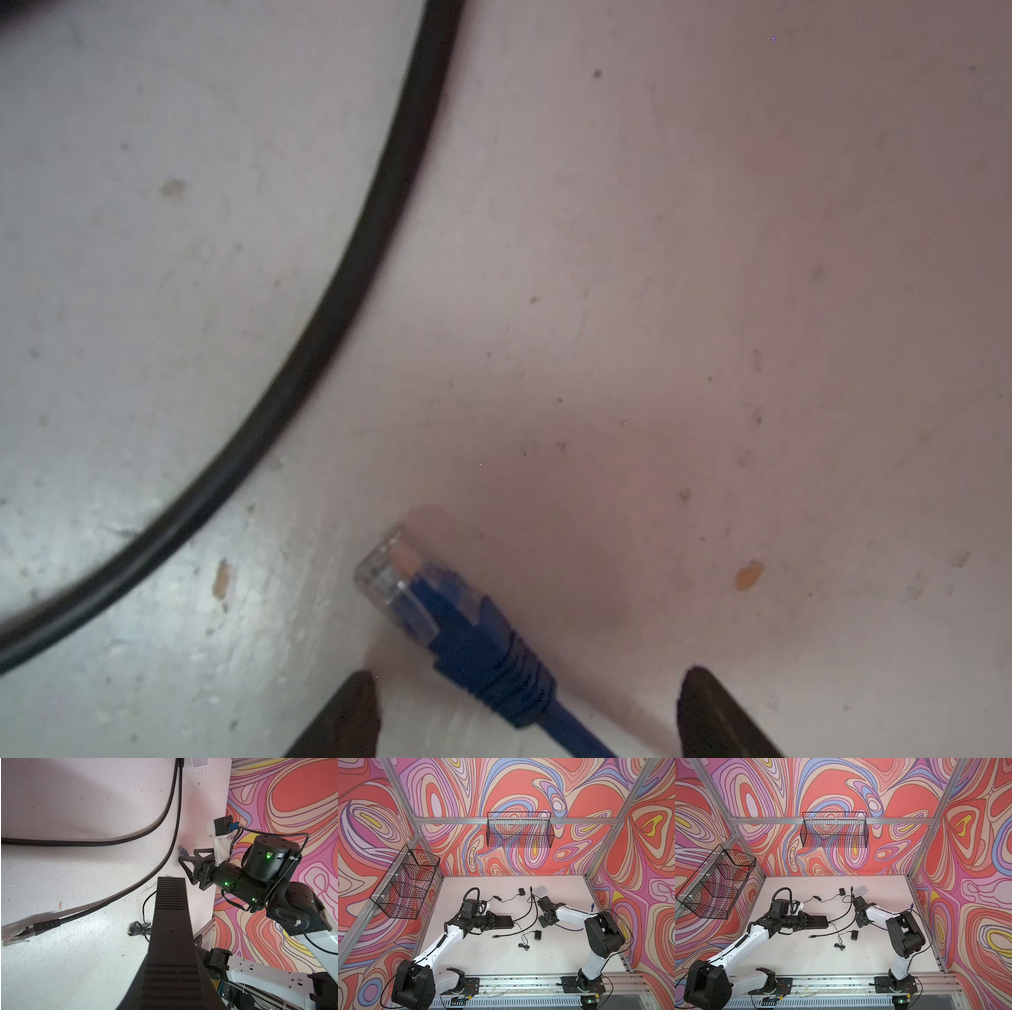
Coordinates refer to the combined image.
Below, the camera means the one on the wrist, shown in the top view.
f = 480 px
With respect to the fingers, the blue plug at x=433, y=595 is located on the left.
